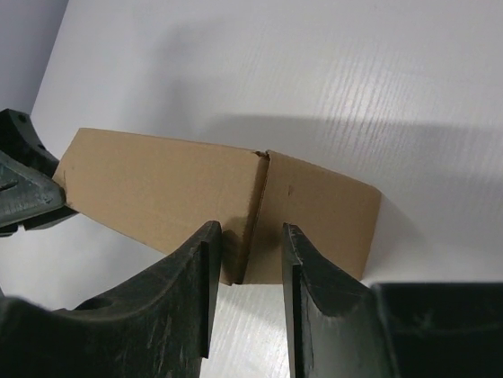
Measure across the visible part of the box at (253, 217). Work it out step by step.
Actual size ≈ 18.7 cm
Opposite edges: (66, 194), (373, 232)
Size in pixels = √((373 − 66)² + (232 − 194)²) = 309 px
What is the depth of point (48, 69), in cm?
63.2
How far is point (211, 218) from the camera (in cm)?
15.8
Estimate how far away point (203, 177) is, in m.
0.166
